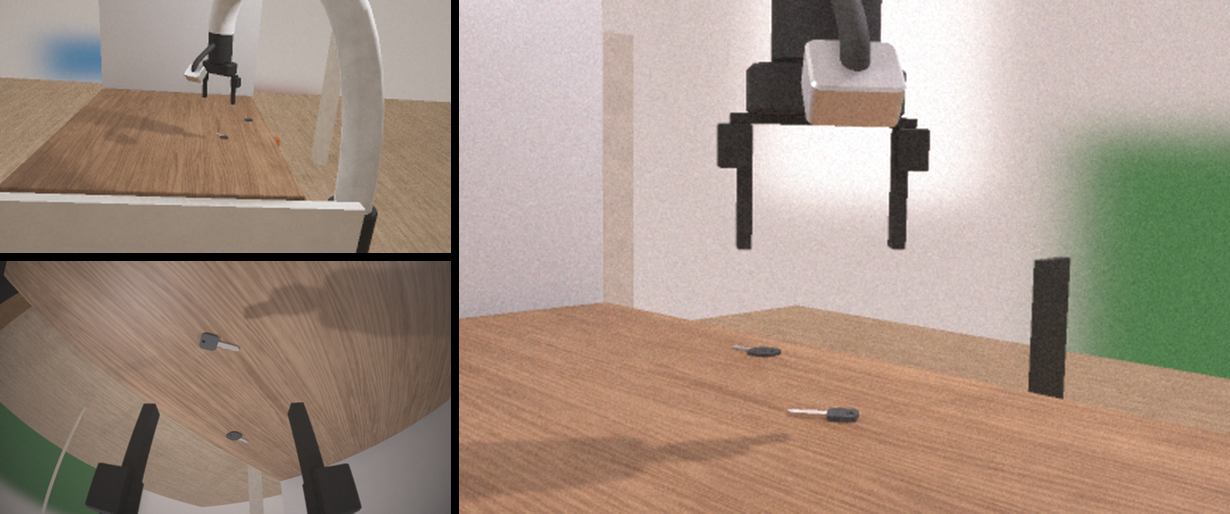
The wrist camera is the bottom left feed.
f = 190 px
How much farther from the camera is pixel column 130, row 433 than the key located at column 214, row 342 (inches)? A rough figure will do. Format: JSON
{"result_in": 76}
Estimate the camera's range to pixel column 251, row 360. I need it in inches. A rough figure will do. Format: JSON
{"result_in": 9}
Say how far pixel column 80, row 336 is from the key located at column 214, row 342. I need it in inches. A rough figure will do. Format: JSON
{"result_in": 7}
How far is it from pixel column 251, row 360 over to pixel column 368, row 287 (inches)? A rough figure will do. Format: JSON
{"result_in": 6}
